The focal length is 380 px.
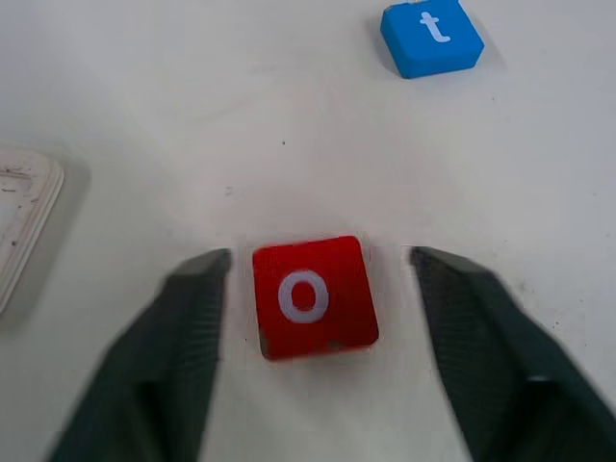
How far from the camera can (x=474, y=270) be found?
8.0cm

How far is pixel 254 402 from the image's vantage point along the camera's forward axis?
0.105m

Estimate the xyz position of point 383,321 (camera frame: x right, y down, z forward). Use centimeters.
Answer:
(2.4, 2.7, 11.4)

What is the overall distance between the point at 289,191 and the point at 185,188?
3.8 cm

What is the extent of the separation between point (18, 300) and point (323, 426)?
0.105 m

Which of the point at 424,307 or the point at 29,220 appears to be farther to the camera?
the point at 29,220

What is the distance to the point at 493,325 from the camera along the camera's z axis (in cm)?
6.8

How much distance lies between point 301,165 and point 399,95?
51 millimetres

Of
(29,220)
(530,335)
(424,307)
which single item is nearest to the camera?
(530,335)

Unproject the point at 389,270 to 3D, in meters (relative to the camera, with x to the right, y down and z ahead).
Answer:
(0.027, 0.013, 0.121)

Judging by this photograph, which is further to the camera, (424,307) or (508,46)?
(508,46)

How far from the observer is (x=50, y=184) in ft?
0.457

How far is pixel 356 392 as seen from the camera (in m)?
0.107

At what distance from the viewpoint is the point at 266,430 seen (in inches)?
4.05

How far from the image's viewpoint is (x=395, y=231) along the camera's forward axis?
12.6 centimetres

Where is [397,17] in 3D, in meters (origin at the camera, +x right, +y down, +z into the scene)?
(0.040, -0.090, 0.159)

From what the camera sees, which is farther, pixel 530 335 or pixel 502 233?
pixel 502 233

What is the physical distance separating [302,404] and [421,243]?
62 millimetres

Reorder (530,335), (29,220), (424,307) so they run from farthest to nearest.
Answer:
(29,220) > (424,307) > (530,335)

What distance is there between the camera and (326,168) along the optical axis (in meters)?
0.138

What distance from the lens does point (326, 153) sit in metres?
0.141

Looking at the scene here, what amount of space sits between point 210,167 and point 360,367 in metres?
0.087
